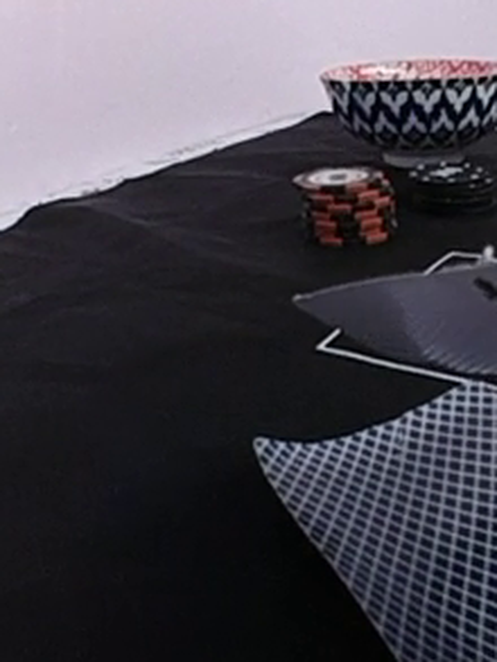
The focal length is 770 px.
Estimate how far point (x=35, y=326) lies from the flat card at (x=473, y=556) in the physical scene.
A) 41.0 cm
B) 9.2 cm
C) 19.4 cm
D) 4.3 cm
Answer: C
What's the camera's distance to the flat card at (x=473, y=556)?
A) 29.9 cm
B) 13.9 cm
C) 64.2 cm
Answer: B
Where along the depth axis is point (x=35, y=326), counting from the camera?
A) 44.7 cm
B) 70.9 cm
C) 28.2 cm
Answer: C
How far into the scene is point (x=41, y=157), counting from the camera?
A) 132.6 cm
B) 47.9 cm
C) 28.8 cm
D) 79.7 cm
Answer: B
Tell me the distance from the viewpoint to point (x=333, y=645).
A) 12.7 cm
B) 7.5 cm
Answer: A
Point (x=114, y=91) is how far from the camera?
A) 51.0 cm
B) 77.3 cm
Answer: A
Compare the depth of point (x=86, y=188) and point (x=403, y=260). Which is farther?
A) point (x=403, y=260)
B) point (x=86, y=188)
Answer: B
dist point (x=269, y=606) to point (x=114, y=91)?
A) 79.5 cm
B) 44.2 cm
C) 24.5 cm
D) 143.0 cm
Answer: B
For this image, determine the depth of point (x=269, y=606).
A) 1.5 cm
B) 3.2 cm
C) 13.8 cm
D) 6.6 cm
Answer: C
